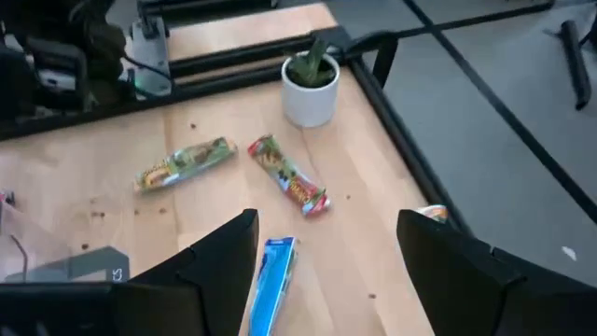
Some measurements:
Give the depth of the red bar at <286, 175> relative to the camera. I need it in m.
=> roughly 0.369 m
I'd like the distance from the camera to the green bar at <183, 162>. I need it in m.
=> roughly 0.377 m
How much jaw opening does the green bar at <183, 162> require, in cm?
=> roughly 3.8 cm
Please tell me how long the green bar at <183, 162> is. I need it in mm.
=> roughly 128 mm
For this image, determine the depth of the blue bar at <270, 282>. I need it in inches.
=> roughly 11.9 in
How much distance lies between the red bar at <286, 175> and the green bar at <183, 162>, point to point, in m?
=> roughly 0.131 m
